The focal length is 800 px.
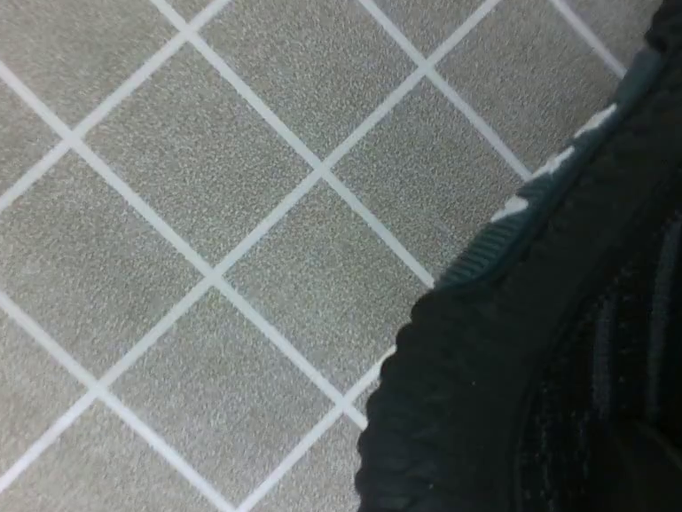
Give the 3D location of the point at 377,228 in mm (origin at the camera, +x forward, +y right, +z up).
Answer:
(217, 10, 7)

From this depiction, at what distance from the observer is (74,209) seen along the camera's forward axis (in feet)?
0.674

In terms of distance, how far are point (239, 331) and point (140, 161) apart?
51 millimetres

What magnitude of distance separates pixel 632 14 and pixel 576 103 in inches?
1.22

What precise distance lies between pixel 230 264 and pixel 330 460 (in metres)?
0.058

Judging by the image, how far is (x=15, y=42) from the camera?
0.673 feet

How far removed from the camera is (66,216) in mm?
205

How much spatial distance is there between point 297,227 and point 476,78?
0.065 metres

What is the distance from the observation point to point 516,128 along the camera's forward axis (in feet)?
0.735

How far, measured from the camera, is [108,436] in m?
0.203

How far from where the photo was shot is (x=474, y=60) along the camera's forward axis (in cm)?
22.3

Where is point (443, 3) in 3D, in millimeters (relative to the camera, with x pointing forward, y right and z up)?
(223, 28, 69)

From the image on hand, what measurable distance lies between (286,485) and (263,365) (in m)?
0.032

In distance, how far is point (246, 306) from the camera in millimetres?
210

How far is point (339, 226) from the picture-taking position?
0.706 ft

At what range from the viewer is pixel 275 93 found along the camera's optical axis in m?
0.214

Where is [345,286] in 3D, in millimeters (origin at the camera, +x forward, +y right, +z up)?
(215, 1, -8)

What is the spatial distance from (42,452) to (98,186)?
6.8 cm
